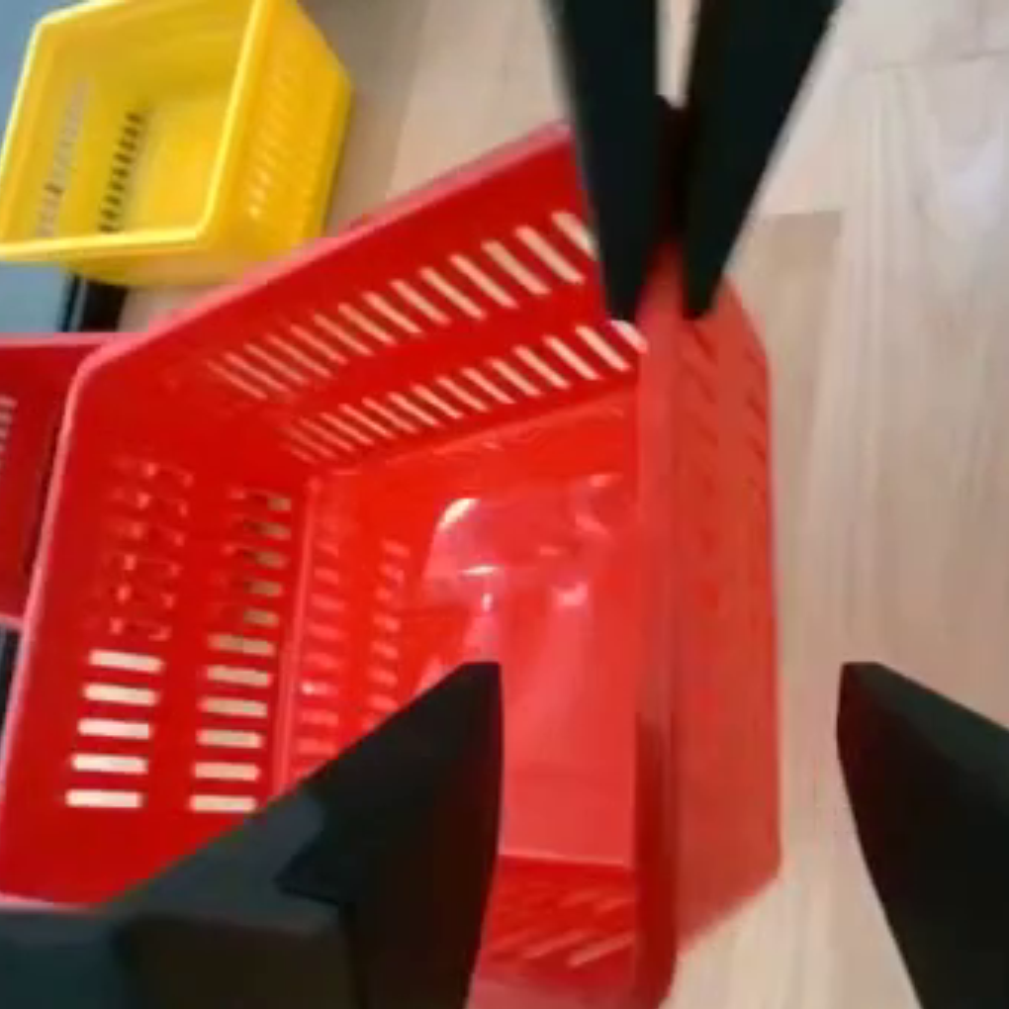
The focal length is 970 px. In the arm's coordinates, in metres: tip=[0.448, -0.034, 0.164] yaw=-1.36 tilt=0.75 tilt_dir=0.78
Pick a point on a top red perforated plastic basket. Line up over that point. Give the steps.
Top red perforated plastic basket: pixel (413, 473)
Where the gripper would land: (672, 710)
Error right in the image ~ -0.090 m
Error up in the image ~ 0.063 m
Image right, in the arm's axes = (cos(yaw), sin(yaw)) = (cos(-1.36), sin(-1.36)) = (0.209, -0.978)
Image up, in the arm's axes = (-sin(yaw), cos(yaw)) = (0.978, 0.209)
Move = error right * image right + error up * image up = -0.090 * (0.209, -0.978) + 0.063 * (0.978, 0.209) = (0.043, 0.101) m
New position = tip + move = (0.448, -0.034) + (0.043, 0.101) = (0.491, 0.067) m
Length of the move = sqrt(0.043**2 + 0.101**2) = 0.110 m
Lined up to begin with (within 0.02 m)? 0.110 >= 0.02, so no
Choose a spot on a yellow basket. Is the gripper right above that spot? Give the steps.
Yellow basket: pixel (182, 102)
Where the gripper would land: (672, 710)
Error right in the image ~ -0.295 m
Error up in the image ~ 0.302 m
Image right, in the arm's axes = (cos(yaw), sin(yaw)) = (cos(-1.36), sin(-1.36)) = (0.209, -0.978)
Image up, in the arm's axes = (-sin(yaw), cos(yaw)) = (0.978, 0.209)
Move = error right * image right + error up * image up = -0.295 * (0.209, -0.978) + 0.302 * (0.978, 0.209) = (0.234, 0.352) m
New position = tip + move = (0.448, -0.034) + (0.234, 0.352) = (0.682, 0.318) m
Length of the move = sqrt(0.234**2 + 0.352**2) = 0.423 m
Lined up (within 0.02 m)? 0.423 >= 0.02, so no
